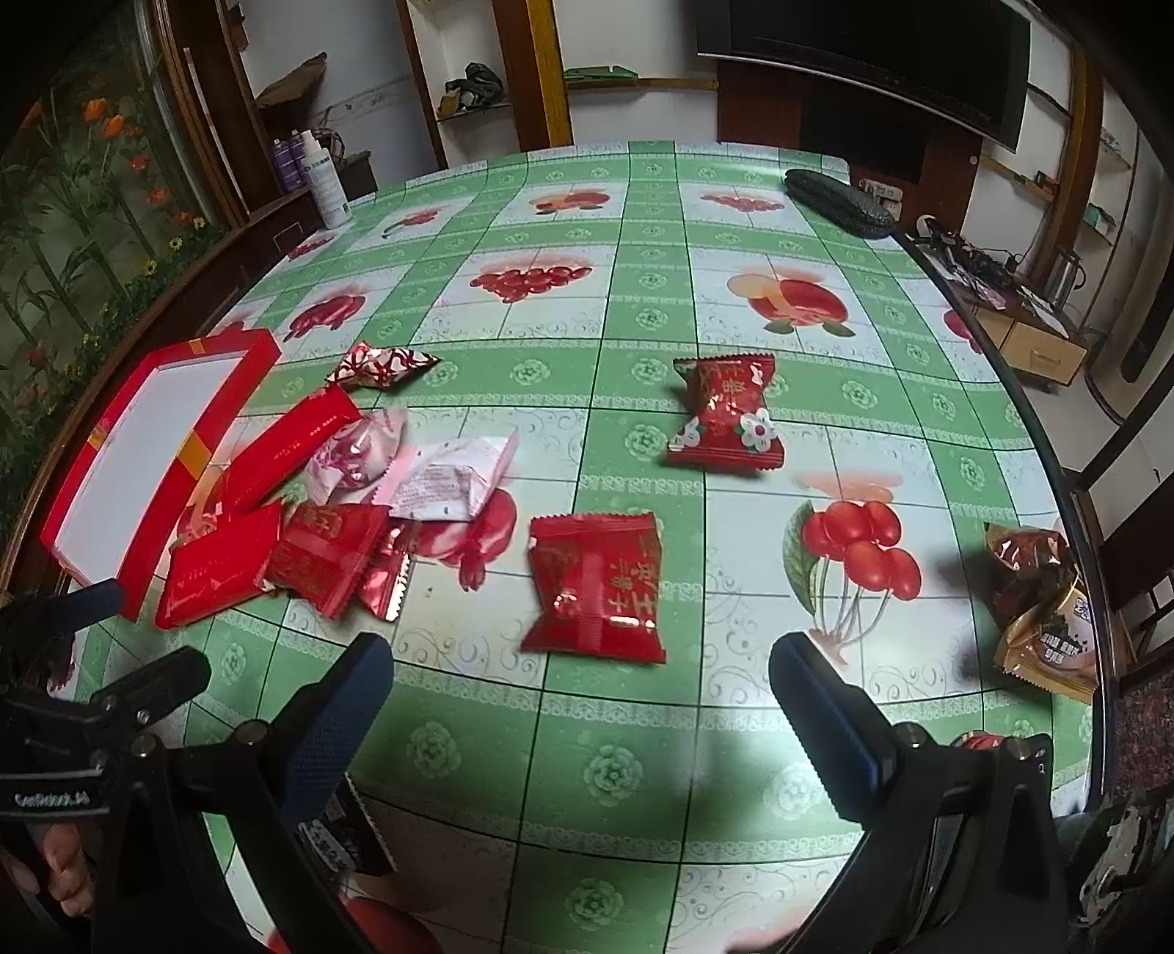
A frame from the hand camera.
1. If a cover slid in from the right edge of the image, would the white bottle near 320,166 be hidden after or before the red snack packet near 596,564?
after
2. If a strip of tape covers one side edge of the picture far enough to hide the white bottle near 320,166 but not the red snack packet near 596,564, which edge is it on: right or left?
left
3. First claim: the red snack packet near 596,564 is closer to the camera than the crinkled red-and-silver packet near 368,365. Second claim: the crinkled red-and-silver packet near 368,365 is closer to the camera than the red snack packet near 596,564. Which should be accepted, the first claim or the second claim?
the first claim
